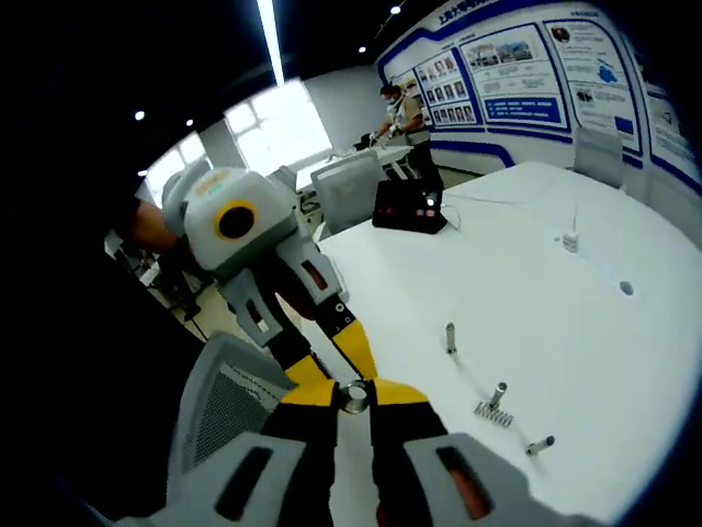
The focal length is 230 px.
In camera coordinates, the loose coiled spring seen at (490, 415) has a depth of 20 cm.
In this image, the depth of pixel (224, 328) is roughly 196 cm.
Pixel (332, 355) has a depth from the camera of 37 cm.
Of pixel (304, 366) and pixel (504, 414), the lower depth value goes to pixel (304, 366).
Measured from the camera, pixel (404, 320) is 38 cm away.
The depth at pixel (482, 138) is 223 cm.
